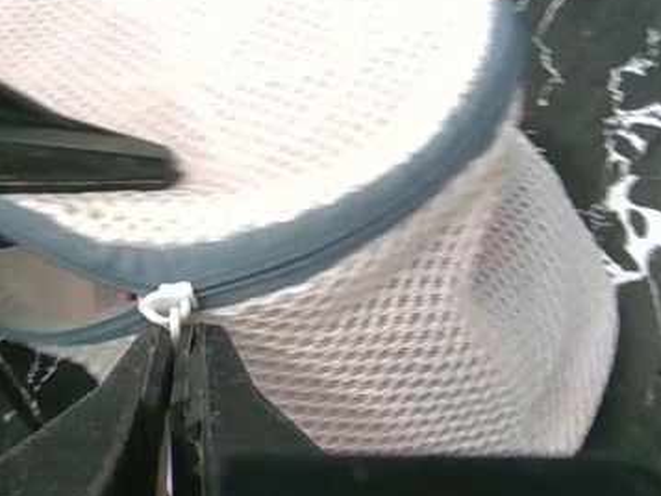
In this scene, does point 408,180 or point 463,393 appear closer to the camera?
point 408,180

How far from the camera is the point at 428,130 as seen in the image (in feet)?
0.493

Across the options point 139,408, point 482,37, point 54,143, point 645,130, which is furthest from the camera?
point 645,130

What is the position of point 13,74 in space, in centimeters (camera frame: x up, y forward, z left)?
(3.9, 17.0, 7.0)

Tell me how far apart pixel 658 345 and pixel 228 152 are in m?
0.176

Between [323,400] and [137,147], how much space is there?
6.1 centimetres

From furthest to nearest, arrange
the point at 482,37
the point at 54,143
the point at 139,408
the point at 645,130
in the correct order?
1. the point at 645,130
2. the point at 482,37
3. the point at 54,143
4. the point at 139,408

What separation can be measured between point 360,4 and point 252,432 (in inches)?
4.32

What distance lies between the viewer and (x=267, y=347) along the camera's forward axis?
148mm

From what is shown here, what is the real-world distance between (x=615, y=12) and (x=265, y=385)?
0.704 ft

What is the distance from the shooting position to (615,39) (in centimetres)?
29.7

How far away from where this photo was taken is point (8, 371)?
1.353ft

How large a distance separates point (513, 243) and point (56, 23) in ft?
0.379

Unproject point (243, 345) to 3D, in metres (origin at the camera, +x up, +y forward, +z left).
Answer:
(-0.018, 0.146, 0.016)

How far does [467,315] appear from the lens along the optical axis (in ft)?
0.553

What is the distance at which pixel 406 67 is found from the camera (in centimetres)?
16.1

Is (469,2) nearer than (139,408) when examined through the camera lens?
No

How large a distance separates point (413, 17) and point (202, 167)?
0.053 meters

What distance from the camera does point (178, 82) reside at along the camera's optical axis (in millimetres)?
169

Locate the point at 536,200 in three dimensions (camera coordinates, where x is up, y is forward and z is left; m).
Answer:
(0.011, 0.198, -0.047)

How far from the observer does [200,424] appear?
0.093m

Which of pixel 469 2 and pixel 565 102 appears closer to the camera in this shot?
pixel 469 2

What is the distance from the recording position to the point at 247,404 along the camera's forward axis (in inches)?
3.92
